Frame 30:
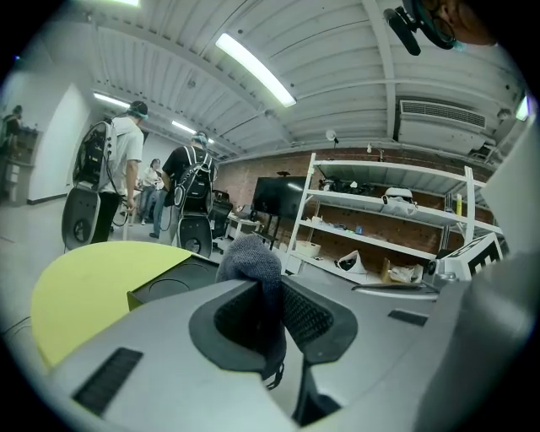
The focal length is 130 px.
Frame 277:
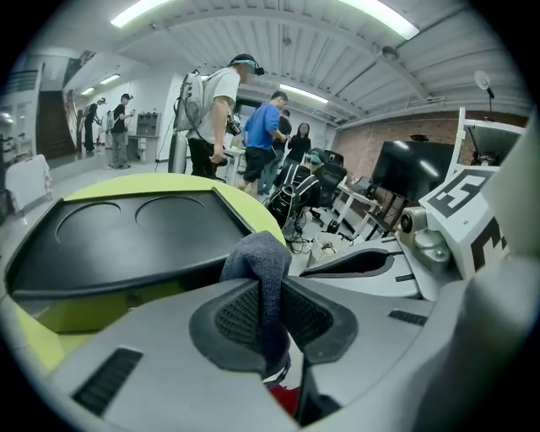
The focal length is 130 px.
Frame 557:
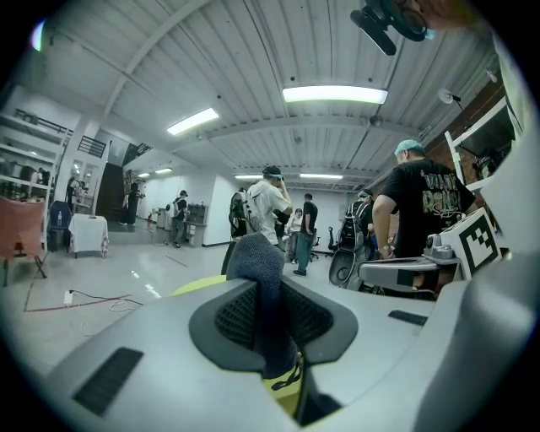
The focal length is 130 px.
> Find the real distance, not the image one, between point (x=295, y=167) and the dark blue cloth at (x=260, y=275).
Approximately 4.44 m.
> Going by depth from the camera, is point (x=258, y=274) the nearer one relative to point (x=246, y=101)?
Yes.
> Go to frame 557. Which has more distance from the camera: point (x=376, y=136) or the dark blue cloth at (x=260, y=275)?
Point (x=376, y=136).
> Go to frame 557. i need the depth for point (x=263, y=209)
Approximately 1.29 m.
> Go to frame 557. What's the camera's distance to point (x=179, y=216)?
Approximately 3.32 m.
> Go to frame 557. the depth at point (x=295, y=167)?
Approximately 4.14 m.
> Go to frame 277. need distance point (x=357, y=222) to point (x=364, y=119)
Approximately 2.79 m.
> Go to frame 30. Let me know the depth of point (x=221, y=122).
Approximately 2.93 m.
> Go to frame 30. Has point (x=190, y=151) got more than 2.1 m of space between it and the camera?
No.
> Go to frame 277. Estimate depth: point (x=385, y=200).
Approximately 1.70 m.
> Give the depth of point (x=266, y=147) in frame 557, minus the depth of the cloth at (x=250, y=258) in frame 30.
3.11 m.
